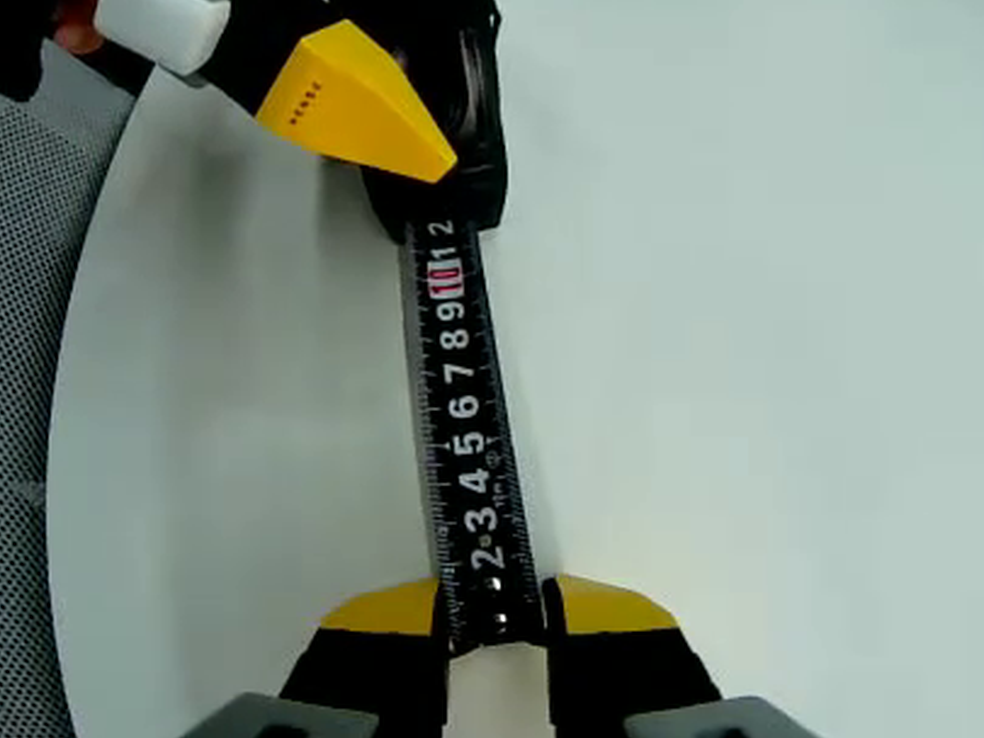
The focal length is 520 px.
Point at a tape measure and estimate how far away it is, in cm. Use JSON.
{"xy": [482, 545], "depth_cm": 11.7}
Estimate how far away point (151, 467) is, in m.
0.14
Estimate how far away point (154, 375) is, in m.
0.16
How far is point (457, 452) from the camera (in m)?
0.13
